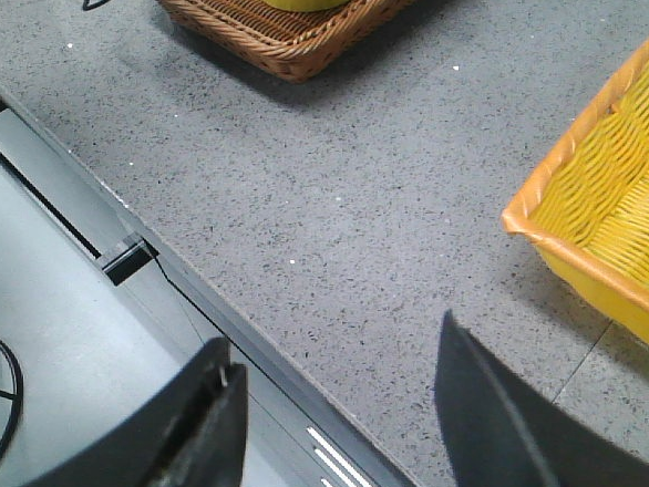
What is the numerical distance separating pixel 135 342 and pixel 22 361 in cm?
25.4

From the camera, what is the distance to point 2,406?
1201 mm

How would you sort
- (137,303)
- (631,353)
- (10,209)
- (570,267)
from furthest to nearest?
1. (10,209)
2. (137,303)
3. (631,353)
4. (570,267)

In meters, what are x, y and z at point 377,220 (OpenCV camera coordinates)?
(0.038, -0.016, 0.390)

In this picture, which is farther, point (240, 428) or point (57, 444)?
point (57, 444)

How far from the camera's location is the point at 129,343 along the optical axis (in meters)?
1.260

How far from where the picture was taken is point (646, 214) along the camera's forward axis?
363mm

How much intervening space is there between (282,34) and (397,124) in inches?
5.77

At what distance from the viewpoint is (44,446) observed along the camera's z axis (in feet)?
3.765

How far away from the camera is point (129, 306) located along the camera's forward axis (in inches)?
51.72

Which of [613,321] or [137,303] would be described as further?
[137,303]

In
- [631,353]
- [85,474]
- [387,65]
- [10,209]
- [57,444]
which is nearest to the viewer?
[85,474]

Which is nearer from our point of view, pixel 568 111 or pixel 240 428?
pixel 240 428

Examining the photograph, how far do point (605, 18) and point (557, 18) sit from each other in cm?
4.3

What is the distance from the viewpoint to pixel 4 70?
1.669ft

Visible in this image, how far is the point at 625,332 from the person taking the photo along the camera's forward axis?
1.094 feet

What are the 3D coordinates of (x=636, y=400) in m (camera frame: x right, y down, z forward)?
(0.175, 0.088, 0.311)

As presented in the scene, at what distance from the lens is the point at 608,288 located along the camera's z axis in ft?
0.870

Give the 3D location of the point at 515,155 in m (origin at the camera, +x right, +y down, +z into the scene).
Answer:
(0.146, -0.068, 0.417)

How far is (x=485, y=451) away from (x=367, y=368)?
0.811ft

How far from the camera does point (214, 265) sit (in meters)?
0.376

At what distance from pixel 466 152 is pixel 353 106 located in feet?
0.337

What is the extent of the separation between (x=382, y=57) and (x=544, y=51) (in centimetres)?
14.4
